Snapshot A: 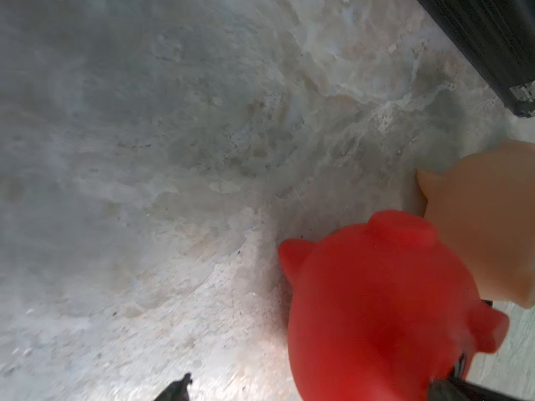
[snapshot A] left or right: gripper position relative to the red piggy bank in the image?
left

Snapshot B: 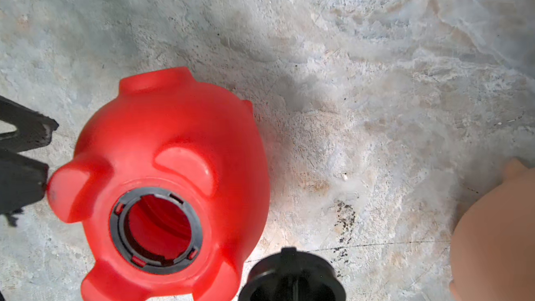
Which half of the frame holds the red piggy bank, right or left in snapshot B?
left

